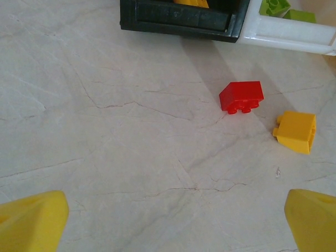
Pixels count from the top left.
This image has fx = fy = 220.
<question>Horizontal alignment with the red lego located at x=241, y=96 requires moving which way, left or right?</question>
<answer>right</answer>
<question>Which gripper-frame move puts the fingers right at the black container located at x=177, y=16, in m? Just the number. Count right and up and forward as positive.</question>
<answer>[0.003, 0.070, 0.165]</answer>
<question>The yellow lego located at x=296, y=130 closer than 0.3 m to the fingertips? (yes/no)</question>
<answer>yes</answer>
